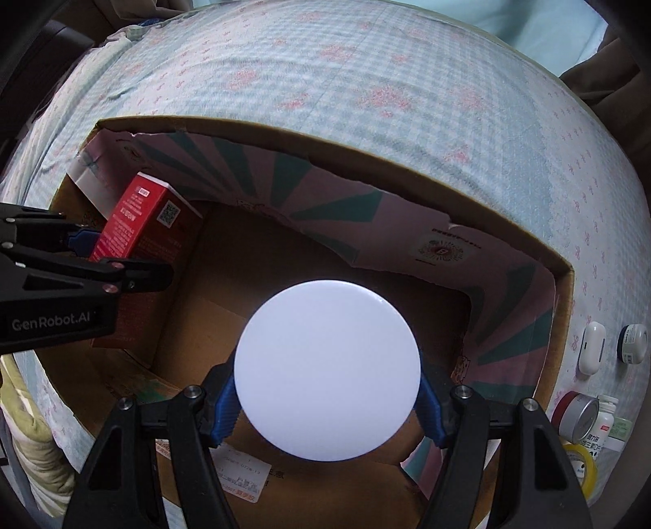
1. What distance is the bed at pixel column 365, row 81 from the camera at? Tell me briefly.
7.8 inches or so.
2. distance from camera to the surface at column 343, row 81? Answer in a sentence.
I'd estimate 7.8 inches.
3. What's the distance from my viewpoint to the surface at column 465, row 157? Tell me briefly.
Depth: 7.1 inches.
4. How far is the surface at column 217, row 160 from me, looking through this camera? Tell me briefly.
About 4.5 inches from the camera.
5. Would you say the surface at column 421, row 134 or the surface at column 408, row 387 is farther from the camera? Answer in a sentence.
The surface at column 421, row 134, it's more distant.
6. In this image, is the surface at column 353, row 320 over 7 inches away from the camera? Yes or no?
no
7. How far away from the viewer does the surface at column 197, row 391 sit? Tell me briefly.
Somewhere near 2.9 inches.
